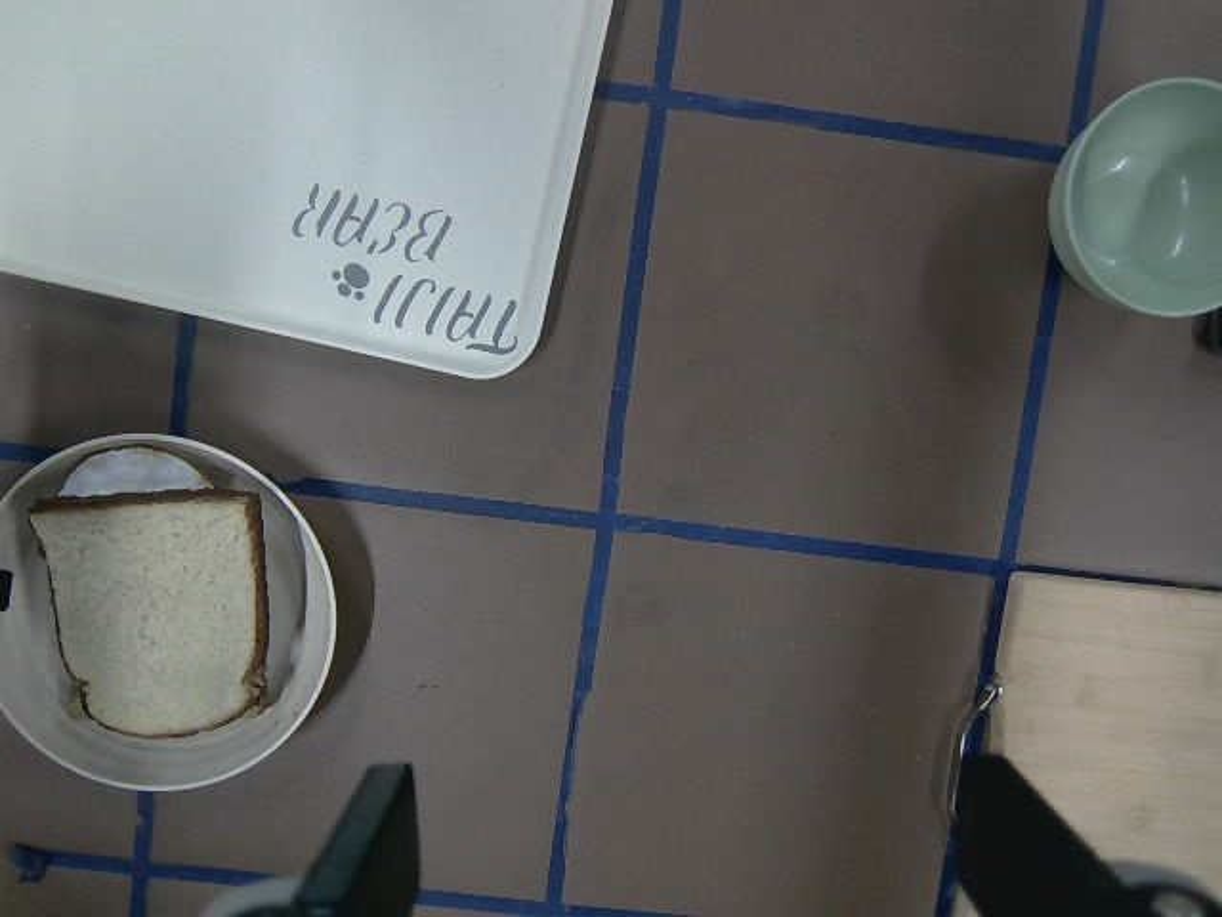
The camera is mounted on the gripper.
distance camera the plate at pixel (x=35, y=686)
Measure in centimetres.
Approx. 49.9 cm

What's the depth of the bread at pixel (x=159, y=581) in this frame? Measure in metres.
Approx. 0.480 m

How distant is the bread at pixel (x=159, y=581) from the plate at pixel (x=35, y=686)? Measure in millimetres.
Approx. 104 mm

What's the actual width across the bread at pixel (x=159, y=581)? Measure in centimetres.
Approx. 11.5 cm

